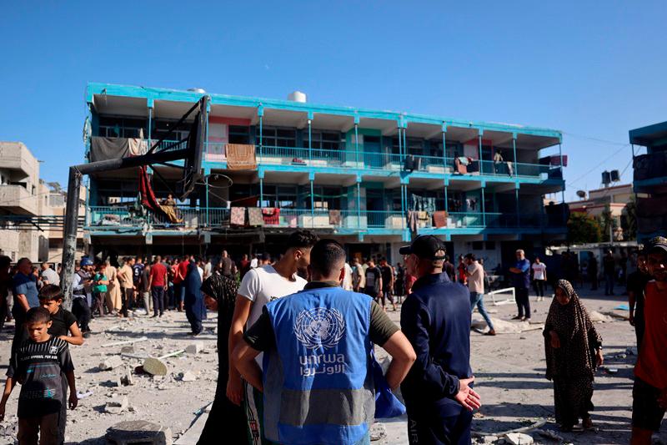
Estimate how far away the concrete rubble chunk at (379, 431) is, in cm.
445.7
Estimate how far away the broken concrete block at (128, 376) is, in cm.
674.6
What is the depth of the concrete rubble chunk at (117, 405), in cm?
562.9
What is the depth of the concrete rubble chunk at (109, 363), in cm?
773.6
